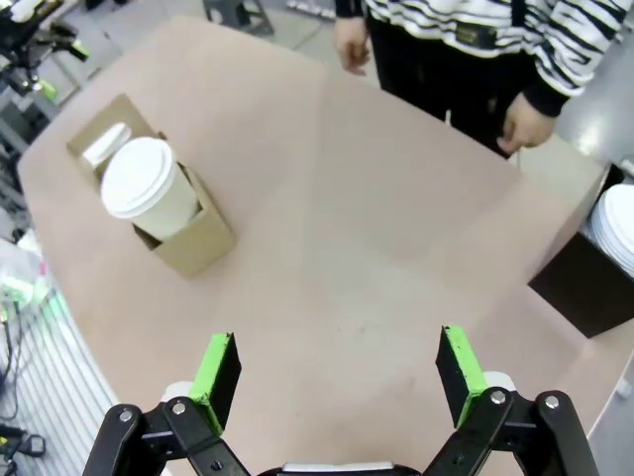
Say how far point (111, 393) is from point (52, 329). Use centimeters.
23.8 cm

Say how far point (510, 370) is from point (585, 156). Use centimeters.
161.8 cm

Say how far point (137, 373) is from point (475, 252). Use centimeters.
45.7 cm

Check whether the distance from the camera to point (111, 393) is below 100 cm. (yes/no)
yes

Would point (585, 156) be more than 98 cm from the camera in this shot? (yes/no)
yes

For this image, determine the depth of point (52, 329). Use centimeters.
63.5 cm

